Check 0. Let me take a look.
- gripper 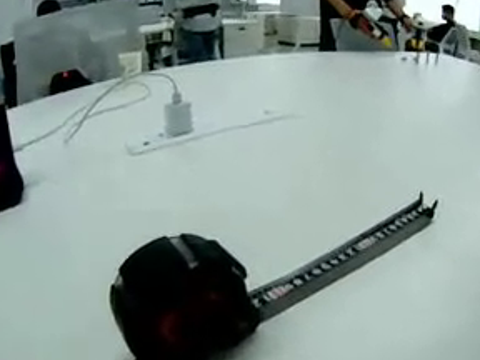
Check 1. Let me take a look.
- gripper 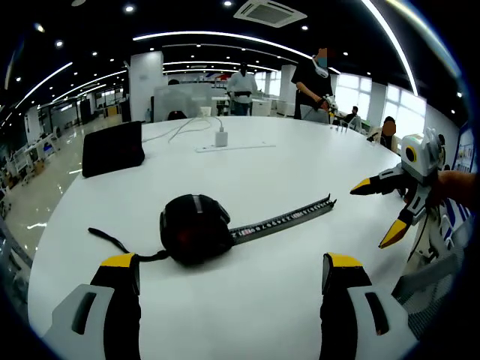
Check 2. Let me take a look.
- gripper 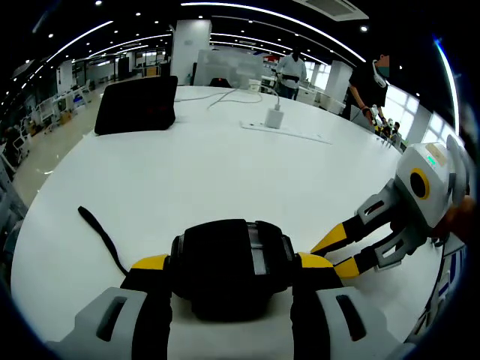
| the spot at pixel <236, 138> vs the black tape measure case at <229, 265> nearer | black tape measure case at <229, 265> |
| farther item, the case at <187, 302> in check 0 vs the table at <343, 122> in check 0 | table |
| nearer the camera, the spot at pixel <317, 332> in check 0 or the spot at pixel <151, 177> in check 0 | spot at pixel <317, 332> in check 0 |
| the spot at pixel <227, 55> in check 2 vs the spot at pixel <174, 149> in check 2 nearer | spot at pixel <174, 149> in check 2 |
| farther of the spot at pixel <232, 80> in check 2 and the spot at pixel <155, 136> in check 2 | spot at pixel <232, 80> in check 2 |
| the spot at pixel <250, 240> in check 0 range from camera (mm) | 340 |
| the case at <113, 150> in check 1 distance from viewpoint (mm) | 374 |
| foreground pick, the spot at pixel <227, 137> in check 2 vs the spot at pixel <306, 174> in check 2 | spot at pixel <306, 174> in check 2 |
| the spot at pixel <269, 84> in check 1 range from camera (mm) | 5710 |
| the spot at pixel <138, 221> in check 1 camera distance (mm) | 250 |
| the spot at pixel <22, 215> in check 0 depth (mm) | 399 |
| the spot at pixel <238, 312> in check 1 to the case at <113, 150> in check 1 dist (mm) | 513 |
